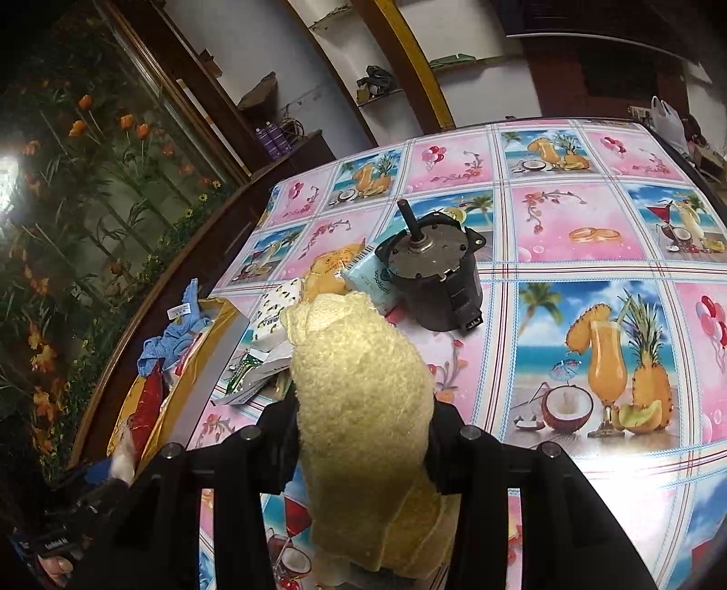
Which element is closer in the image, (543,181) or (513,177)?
(543,181)

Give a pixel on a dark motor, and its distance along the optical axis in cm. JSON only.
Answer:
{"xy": [436, 282], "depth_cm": 16.1}

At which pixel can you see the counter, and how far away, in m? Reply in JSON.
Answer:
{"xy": [568, 272], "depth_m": 0.172}

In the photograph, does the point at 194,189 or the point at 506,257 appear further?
the point at 194,189

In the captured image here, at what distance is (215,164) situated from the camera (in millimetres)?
1157

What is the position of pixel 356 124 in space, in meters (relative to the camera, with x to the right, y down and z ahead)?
(-0.026, -1.074, 1.393)

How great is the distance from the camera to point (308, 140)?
1.40 m

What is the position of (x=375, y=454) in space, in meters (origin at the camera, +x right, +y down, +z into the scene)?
(0.004, 0.042, 0.073)

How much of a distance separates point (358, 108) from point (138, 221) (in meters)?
1.15

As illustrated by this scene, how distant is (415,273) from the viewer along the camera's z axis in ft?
0.55

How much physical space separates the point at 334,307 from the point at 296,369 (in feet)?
0.09

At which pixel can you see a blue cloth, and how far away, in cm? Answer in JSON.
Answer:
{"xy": [182, 331], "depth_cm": 34.9}

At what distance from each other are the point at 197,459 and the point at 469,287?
169 millimetres

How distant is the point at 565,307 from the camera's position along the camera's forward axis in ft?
0.52

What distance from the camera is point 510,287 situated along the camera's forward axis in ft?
0.63

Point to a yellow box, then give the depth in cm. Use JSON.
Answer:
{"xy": [200, 363], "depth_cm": 26.8}

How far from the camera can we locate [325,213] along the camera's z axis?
0.43 metres

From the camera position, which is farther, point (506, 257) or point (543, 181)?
point (543, 181)

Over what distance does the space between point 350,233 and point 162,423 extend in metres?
0.32

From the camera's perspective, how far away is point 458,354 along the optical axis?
182 mm

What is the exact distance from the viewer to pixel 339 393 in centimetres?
7.8

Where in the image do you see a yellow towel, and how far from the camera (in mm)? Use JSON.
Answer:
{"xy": [359, 400], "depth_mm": 77}
